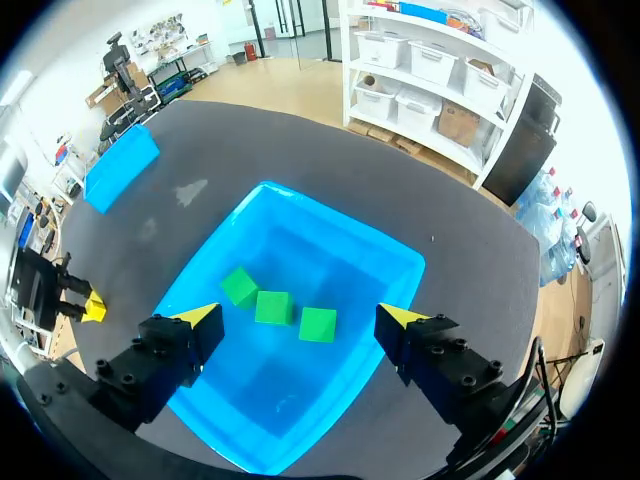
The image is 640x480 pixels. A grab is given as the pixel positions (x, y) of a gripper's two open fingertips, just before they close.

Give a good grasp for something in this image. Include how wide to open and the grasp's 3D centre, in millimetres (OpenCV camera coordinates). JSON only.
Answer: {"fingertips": [[275, 344], [282, 279]], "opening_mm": 67, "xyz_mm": [-28, 77, 199]}

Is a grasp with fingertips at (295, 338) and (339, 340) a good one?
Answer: Yes

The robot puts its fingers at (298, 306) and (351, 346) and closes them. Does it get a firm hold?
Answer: No

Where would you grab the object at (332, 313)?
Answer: [[317, 348], [319, 304]]

